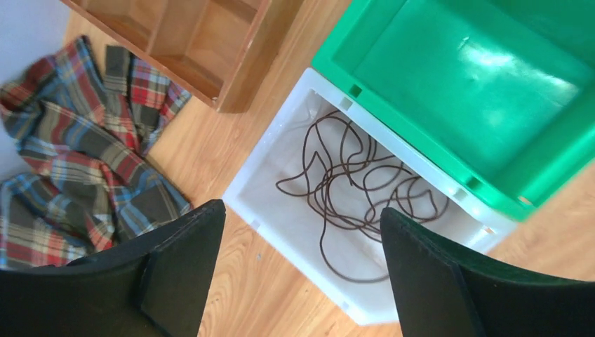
How far back from the point at (x=133, y=321) is the point at (x=161, y=64) along the optical axis, in centimeters? Tell me briefly.

About 19.4 centimeters.

Which is more close to camera, the point at (x=421, y=149) or the point at (x=229, y=156)? Answer in a sentence.

The point at (x=421, y=149) is the nearer one.

What is the depth value of the point at (x=78, y=60), in centimeters? Answer in a sentence.

I'd estimate 34.9 centimeters.

how far away is the point at (x=556, y=180) from the camera in this shot
In centimeters, please. Answer in a sentence.

It's 19.5 centimeters away.

